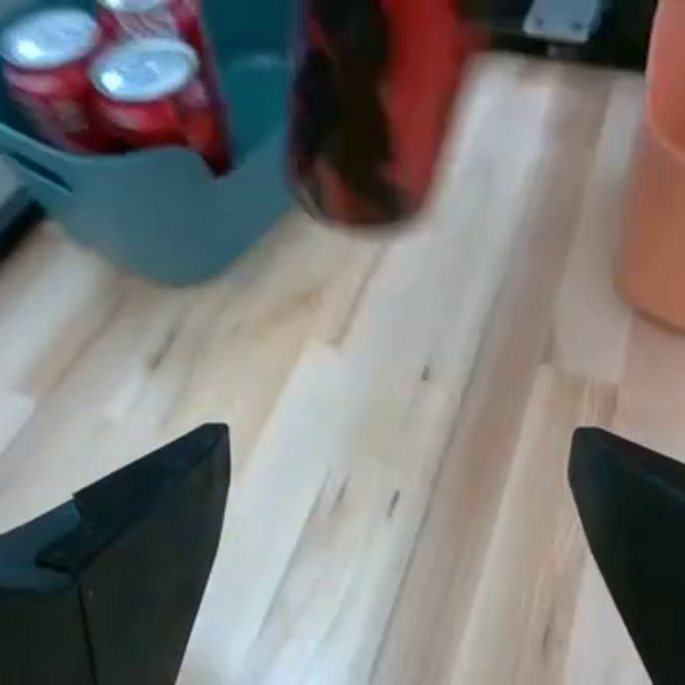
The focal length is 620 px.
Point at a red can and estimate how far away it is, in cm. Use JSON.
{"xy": [158, 111], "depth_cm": 31.8}
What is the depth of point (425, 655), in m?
0.274
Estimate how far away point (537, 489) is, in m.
0.311
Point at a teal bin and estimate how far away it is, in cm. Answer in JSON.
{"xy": [172, 219], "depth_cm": 34.3}
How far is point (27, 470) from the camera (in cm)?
34.0
